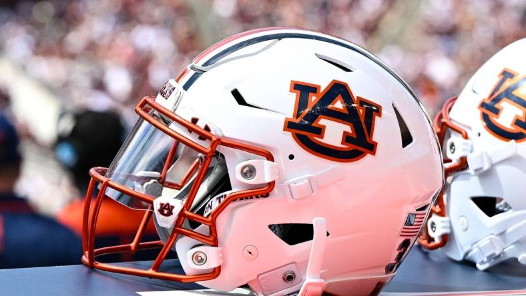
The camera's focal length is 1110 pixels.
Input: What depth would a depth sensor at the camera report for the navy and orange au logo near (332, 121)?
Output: 107.5 cm
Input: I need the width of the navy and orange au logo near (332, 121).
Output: 9.7 cm
